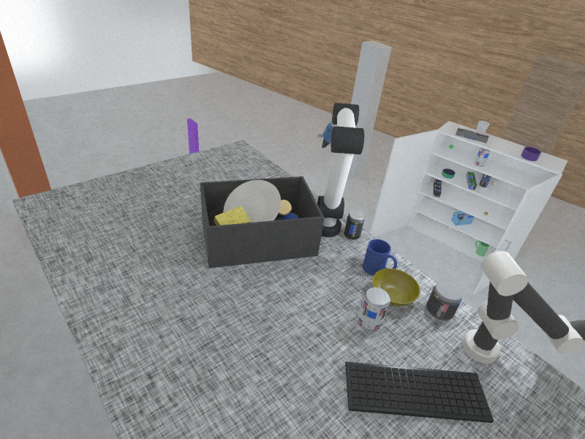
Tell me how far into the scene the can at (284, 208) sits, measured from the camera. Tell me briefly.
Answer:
Maybe 1.36 m.
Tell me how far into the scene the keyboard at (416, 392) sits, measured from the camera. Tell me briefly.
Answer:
Maybe 1.03 m.
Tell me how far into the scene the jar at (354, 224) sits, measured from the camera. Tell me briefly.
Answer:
Maybe 1.48 m.
